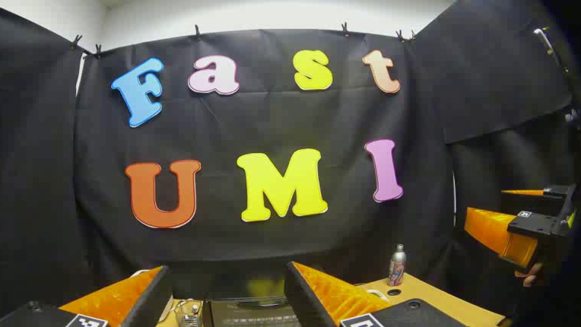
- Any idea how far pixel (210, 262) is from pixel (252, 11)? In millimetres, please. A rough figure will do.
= 1666
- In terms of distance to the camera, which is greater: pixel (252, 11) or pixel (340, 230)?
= pixel (252, 11)
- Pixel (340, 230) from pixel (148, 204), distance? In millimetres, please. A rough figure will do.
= 770
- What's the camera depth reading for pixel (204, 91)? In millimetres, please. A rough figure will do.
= 934
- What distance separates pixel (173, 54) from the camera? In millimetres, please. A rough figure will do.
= 930
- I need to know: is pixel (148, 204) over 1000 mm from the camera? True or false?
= False.
